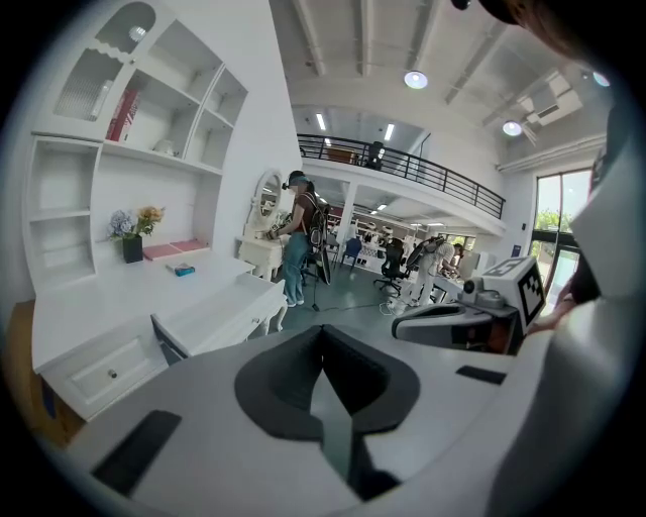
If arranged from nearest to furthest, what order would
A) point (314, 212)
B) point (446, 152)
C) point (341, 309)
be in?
point (314, 212)
point (341, 309)
point (446, 152)

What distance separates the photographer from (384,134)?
13.418 ft

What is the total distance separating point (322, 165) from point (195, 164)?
13.517ft

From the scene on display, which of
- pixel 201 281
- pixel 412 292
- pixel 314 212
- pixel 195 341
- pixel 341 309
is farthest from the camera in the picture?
pixel 412 292

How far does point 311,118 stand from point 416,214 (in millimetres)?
4946

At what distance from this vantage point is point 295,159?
2.243 m

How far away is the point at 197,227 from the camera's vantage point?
0.935 metres

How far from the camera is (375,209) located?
5.077 metres

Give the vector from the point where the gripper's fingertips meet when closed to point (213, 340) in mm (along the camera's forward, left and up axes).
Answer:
(244, 321, -202)

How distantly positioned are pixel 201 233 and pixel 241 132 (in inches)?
37.70

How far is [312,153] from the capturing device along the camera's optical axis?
166.13 inches

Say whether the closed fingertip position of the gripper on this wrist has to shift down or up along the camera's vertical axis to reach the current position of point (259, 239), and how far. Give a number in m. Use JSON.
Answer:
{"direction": "up", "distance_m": 0.209}

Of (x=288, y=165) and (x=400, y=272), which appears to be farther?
(x=400, y=272)

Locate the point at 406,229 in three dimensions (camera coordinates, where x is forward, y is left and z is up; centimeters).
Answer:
(438.2, -269.5, 76.2)

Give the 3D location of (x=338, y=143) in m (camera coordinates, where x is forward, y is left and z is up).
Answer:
(4.128, -0.561, 3.448)

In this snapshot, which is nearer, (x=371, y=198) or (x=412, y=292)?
(x=412, y=292)

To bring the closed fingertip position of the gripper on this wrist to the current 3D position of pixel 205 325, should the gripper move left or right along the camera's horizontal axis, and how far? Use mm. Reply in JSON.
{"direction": "left", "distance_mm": 418}

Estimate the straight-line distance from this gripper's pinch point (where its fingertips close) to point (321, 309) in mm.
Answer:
1979

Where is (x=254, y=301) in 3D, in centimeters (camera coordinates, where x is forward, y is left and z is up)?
(56.8, 26.5, -19.2)

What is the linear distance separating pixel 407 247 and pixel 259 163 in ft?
12.959

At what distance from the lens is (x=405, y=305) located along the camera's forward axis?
2657 millimetres

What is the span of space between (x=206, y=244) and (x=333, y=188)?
4969 mm

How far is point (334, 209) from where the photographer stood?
219.61 inches

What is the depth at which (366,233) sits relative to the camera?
4386 mm

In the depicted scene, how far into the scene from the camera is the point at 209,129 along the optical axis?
2.413 feet

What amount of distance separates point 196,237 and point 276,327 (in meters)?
1.064

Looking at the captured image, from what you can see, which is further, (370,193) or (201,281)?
(370,193)
